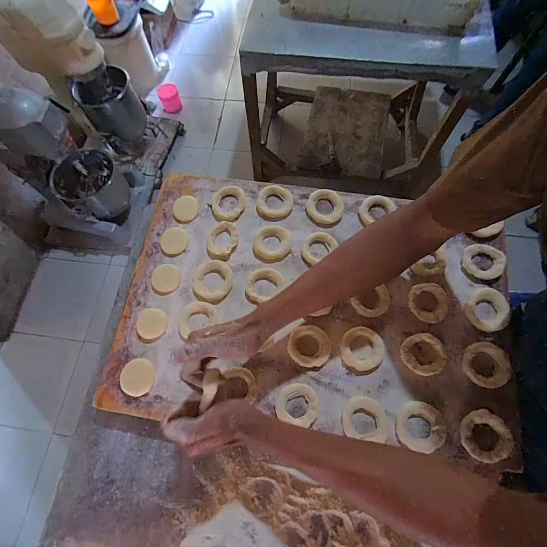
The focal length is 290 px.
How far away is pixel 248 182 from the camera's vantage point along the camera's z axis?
1.814 ft

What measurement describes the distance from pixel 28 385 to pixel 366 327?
5.723 ft

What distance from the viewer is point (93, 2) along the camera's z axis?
1.732m

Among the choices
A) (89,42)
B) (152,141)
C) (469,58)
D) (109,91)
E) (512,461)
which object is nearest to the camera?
(512,461)

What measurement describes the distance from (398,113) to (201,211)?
5.499 feet

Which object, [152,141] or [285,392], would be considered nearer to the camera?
[285,392]

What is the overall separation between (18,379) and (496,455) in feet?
6.184

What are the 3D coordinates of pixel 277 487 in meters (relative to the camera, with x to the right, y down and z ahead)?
(0.006, 0.313, 0.431)

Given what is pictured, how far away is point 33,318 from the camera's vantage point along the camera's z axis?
1.504m

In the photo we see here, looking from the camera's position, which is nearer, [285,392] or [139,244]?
[285,392]

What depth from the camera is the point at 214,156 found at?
1.775 metres

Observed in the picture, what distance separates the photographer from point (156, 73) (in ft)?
6.742

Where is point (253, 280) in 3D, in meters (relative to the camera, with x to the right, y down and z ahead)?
(-0.033, 0.011, 0.490)

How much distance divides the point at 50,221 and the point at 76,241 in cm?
14.5

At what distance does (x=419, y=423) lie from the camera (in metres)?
0.419

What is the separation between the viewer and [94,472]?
44.5 cm

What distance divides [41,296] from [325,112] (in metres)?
1.803

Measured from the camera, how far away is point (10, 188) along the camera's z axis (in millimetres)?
1346

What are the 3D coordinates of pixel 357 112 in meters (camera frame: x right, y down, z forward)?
(0.484, -0.927, 1.689)

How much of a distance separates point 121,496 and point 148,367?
18.9 centimetres

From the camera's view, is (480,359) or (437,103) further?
(437,103)

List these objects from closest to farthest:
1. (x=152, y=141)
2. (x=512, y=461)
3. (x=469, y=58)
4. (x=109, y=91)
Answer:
(x=512, y=461) → (x=469, y=58) → (x=109, y=91) → (x=152, y=141)

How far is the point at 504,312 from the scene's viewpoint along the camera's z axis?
0.463 meters
